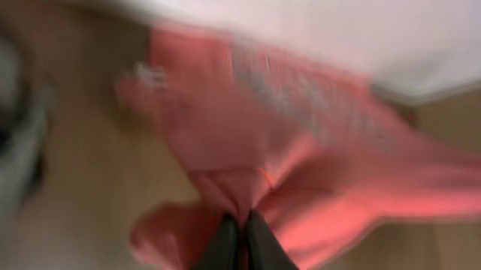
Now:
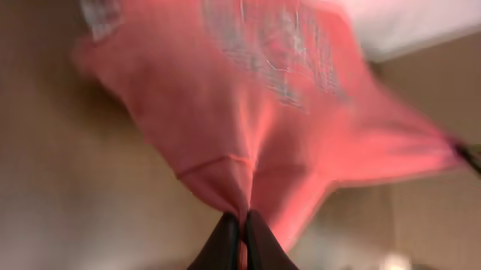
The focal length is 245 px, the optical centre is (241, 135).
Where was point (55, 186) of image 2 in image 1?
[95, 247]
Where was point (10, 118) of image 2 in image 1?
[68, 180]
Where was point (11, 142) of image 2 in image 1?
[65, 202]
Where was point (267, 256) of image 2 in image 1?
on the gripper
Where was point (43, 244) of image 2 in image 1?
out of view
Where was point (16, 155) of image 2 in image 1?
[66, 215]
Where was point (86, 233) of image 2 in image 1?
out of view
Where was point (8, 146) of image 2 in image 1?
[62, 206]
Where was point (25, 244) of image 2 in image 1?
out of view
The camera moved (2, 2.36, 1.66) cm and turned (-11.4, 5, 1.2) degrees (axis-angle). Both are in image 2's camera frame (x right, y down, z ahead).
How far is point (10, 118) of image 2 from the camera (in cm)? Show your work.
Same point in image 1: (68, 180)
Lens distortion: small
Corrected for the turn = (68, 180) rotated by (11.4, -5, -1.2) degrees = (38, 136)
Parallax in x = 38 − 10 = 28 px
Pixels from centre = 38 − 241 = -203 px
Depth = (focal length × move right − pixels from centre × move ahead) / parallax = (245 × 2 − (-203) × 1.66) / 28 = (490 − (-336.98)) / 28 = 826.98 / 28 = 29.5 cm
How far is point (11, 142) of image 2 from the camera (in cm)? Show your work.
Same point in image 1: (65, 202)
Lens distortion: small
Corrected for the turn = (65, 202) rotated by (11.4, -5, -1.2) degrees = (39, 158)
Parallax in x = 39 − 11 = 28 px
Pixels from centre = 39 − 241 = -202 px
Depth = (focal length × move right − pixels from centre × move ahead) / parallax = (245 × 2 − (-202) × 1.66) / 28 = (490 − (-335.32)) / 28 = 825.32 / 28 = 29.5 cm
